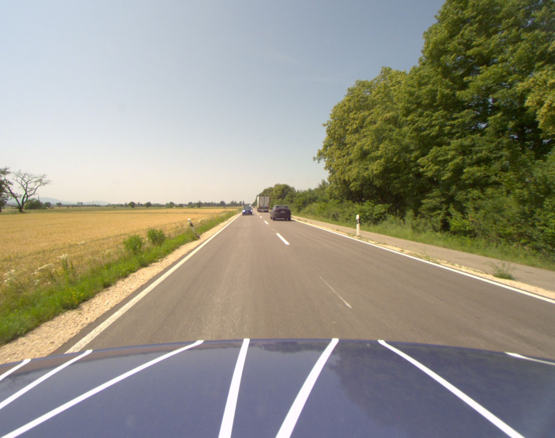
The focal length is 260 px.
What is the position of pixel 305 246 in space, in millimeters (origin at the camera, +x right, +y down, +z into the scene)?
(1036, 1089, 10705)

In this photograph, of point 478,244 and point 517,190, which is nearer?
point 517,190

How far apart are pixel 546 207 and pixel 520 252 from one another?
2180 mm

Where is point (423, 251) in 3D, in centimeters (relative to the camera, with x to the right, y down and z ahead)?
(591, 130, 1172)

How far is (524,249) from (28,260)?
17.9 meters

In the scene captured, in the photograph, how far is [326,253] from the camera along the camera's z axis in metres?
9.47

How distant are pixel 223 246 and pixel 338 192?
71.5 feet

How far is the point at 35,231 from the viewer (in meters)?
17.5

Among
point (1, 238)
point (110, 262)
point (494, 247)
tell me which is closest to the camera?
point (110, 262)

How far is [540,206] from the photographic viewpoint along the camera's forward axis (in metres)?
10.1

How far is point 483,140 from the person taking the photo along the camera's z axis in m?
13.1

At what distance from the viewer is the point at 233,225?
70.9 ft

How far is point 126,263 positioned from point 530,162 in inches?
553

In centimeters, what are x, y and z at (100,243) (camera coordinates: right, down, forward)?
(-833, 114, 1143)

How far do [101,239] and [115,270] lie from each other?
7027 millimetres

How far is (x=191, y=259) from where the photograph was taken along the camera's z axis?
8.29 meters

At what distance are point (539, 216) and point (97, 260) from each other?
14.4m

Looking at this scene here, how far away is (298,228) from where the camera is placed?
63.0 feet

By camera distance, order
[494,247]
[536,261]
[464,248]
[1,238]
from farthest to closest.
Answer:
[1,238], [464,248], [494,247], [536,261]

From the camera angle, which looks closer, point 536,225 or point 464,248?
point 536,225

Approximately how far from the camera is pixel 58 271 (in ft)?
22.2

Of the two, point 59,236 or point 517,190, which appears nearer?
point 517,190

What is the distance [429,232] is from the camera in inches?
647
